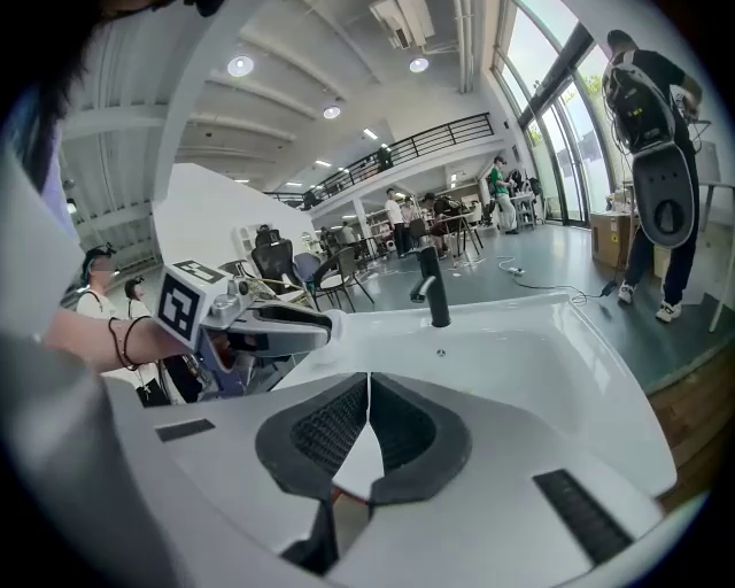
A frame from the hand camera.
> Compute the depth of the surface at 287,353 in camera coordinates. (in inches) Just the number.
6.3
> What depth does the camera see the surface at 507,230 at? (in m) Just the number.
3.126
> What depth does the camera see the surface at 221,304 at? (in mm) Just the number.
146
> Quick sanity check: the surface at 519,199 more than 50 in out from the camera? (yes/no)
yes
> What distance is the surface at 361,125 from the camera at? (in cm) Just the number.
449.4
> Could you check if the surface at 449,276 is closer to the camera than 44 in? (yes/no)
no
